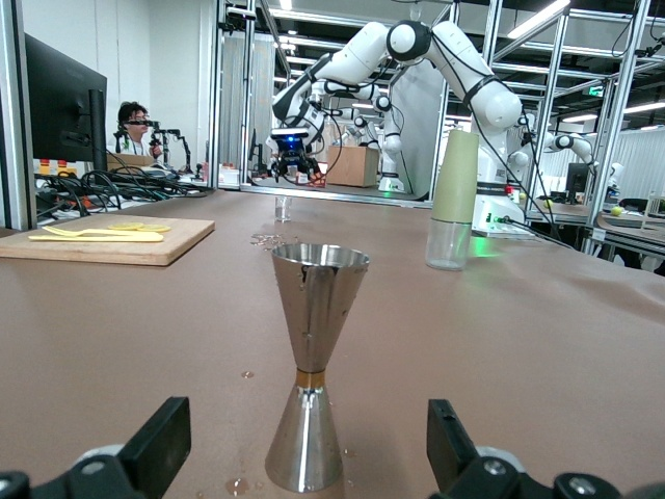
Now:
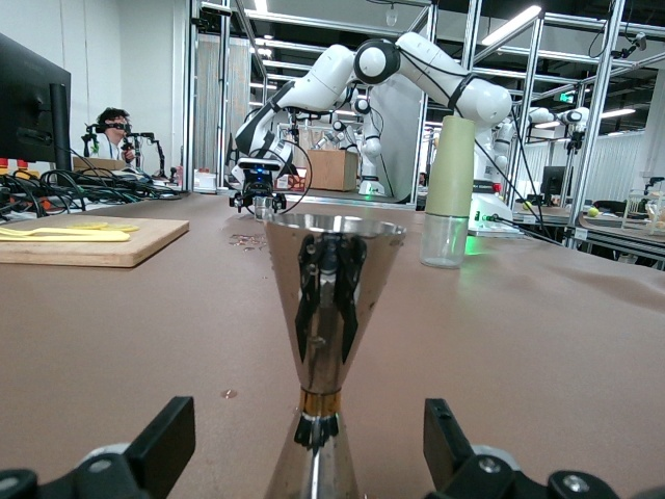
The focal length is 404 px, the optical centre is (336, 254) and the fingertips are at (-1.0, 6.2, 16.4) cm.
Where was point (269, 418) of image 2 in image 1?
[278, 394]
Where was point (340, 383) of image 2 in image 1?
[324, 365]
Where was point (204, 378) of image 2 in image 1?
[228, 362]
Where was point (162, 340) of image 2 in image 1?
[194, 330]
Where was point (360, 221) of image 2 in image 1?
[340, 251]
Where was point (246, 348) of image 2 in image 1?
[263, 339]
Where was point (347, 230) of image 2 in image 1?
[330, 259]
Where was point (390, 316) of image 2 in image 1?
[389, 314]
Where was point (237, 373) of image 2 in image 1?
[255, 358]
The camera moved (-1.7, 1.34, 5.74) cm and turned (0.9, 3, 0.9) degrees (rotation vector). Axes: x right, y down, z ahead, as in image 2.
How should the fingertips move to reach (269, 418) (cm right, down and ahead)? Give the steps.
Match in image 1: (278, 394)
Lens distortion: small, but there's too little parallax to triangulate reliably
Depth by eye ≈ 21.5 cm
Right of the camera = (x - centre x) * depth / focal length = (269 - 336) * 21.5 / 404 = -3.6 cm
Down from the camera = (y - centre y) * depth / focal length = (418 - 254) * 21.5 / 404 = 8.7 cm
Offset = (right, down, depth) - fingertips = (-3.6, 8.7, 21.5) - (-1.0, 6.2, 16.4) = (-2.6, 2.5, 5.1) cm
Between the fingers? no
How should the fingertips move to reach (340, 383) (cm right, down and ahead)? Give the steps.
Match in image 1: (324, 365)
Lens distortion: small
Without the rotation = (324, 365) rotated by (-0.9, -3, -0.9) degrees = (304, 373)
Shift in x = 304 - 340 = -36 px
Pixels from centre = 304 - 336 = -32 px
Depth = (focal length * move right - pixels from centre * move ahead) / shift = (404 * (-1.7) - (-32) * 5.74) / (-36) = (-686.8 - (-183.68)) / (-36) = -503.12 / (-36) = 14.0 cm
Right of the camera = (x - centre x) * depth / focal length = (340 - 336) * 14.0 / 404 = 0.1 cm
Down from the camera = (y - centre y) * depth / focal length = (383 - 254) * 14.0 / 404 = 4.5 cm
Offset = (right, down, depth) - fingertips = (0.1, 4.5, 14.0) - (-1.0, 6.2, 16.4) = (1.1, -1.7, -2.4) cm
Between the fingers? no
